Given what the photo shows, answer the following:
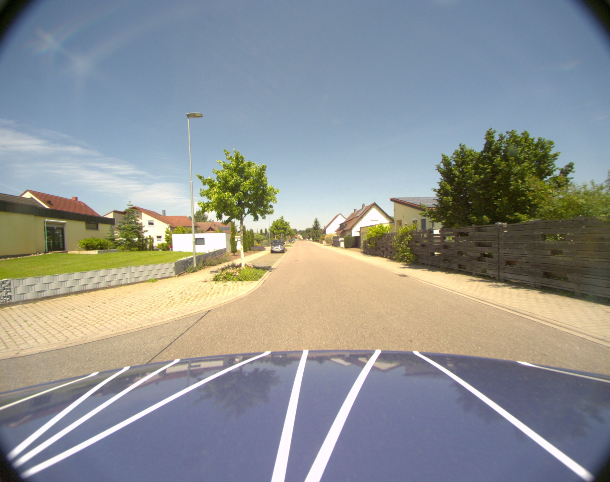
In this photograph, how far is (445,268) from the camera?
371 inches

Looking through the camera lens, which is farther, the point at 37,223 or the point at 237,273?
the point at 37,223

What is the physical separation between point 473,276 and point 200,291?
9938 mm

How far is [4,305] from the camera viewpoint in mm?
5575

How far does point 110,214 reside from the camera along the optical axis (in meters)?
42.8

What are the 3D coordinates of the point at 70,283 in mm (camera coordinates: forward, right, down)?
(6583, -7259, 1242)

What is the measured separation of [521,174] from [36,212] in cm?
2589

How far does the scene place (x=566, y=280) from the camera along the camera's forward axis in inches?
209

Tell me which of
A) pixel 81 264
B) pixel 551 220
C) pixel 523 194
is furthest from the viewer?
pixel 81 264

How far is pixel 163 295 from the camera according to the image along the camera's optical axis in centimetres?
693

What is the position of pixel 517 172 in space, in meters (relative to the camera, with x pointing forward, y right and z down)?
(6.79, 6.71, -2.24)

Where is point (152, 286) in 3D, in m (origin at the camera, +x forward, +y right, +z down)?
(8.22, -5.89, 1.63)

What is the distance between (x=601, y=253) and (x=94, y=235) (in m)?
30.6

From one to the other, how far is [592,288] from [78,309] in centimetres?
1246

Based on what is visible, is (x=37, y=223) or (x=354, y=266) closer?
(x=354, y=266)

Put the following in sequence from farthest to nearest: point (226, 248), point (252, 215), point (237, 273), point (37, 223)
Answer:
point (226, 248), point (37, 223), point (252, 215), point (237, 273)

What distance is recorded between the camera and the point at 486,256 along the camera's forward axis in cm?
747

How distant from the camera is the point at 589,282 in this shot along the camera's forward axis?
186 inches

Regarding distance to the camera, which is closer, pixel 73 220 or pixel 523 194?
pixel 523 194

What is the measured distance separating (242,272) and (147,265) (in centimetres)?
818

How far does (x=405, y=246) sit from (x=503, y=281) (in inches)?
252

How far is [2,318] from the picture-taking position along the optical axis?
5.27 metres

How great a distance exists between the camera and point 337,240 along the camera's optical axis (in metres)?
38.3
